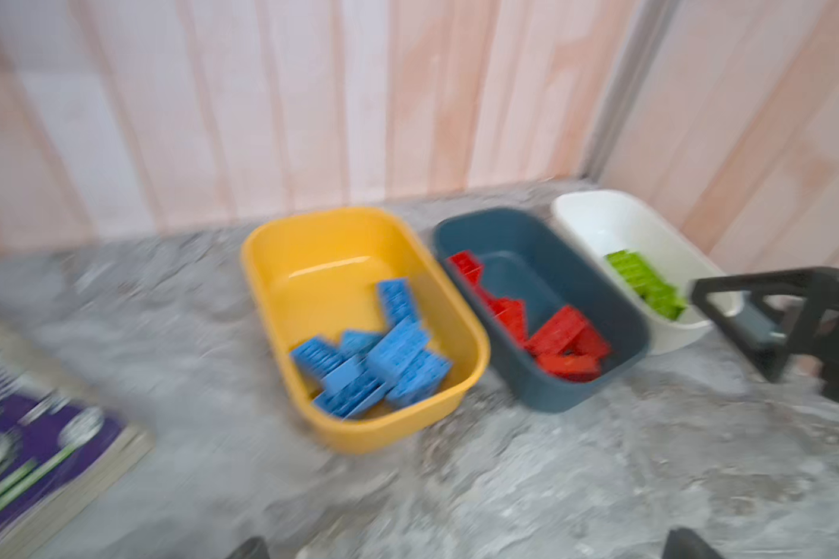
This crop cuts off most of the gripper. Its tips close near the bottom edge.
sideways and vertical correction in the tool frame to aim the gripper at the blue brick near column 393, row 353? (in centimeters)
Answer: left: 6.2, down: 9.2
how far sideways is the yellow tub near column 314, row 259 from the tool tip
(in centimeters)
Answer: left: 16.7
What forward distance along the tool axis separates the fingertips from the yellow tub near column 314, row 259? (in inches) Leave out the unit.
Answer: 14.7
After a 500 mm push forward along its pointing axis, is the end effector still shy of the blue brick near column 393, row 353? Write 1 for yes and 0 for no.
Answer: 0
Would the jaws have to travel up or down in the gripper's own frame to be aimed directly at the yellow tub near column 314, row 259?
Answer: down
